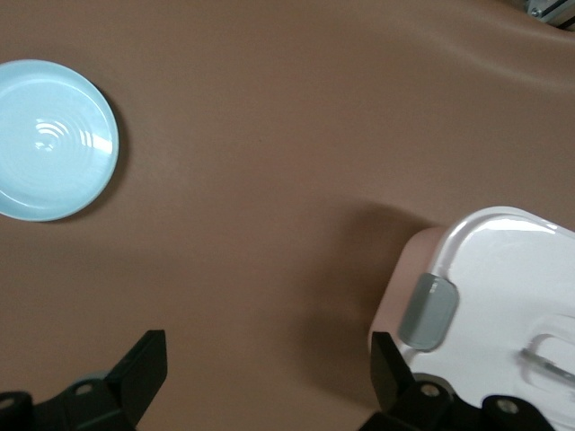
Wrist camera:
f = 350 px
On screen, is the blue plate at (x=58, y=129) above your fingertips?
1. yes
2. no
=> 1
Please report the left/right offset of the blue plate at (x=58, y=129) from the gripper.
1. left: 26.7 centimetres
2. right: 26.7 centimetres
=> 1
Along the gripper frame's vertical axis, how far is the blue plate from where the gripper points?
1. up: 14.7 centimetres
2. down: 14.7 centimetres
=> 1
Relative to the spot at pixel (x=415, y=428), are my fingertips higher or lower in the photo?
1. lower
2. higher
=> 2
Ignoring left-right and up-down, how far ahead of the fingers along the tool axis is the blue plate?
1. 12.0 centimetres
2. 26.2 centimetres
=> 2
